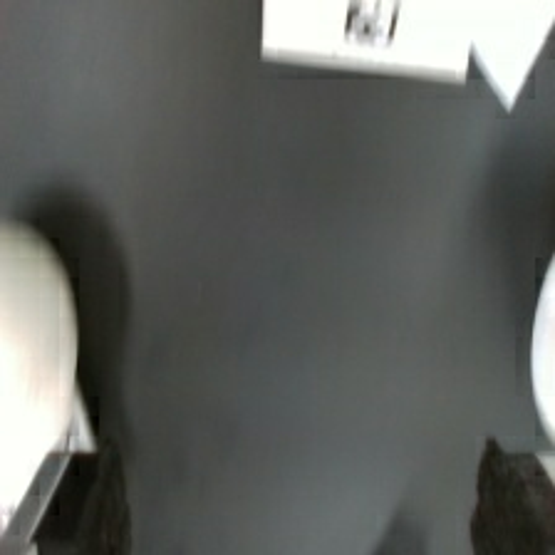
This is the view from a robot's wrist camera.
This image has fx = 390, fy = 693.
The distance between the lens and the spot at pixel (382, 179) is 18.5 centimetres.
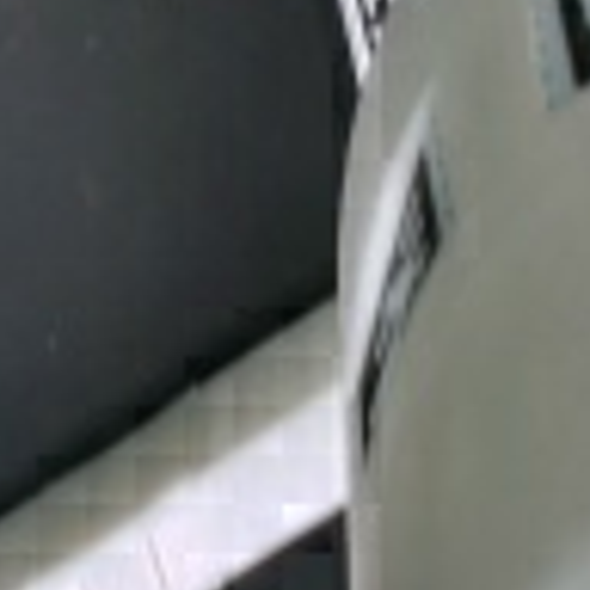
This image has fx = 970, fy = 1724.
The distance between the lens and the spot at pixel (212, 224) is 27.7 centimetres.
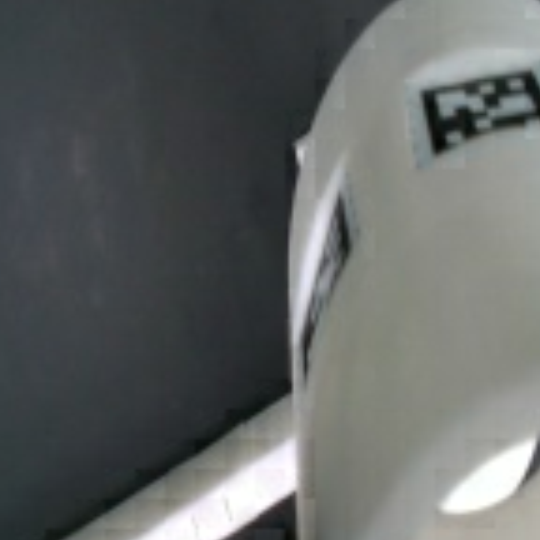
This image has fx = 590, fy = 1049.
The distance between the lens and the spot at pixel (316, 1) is 32.5 centimetres.
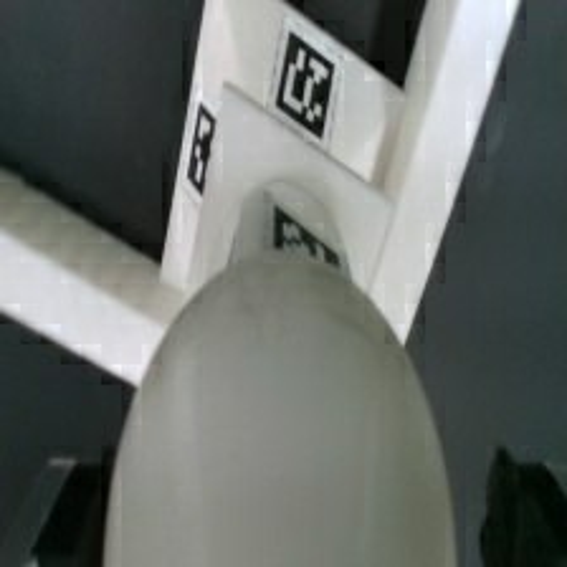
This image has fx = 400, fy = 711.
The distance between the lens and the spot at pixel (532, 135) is 18.5 centimetres.
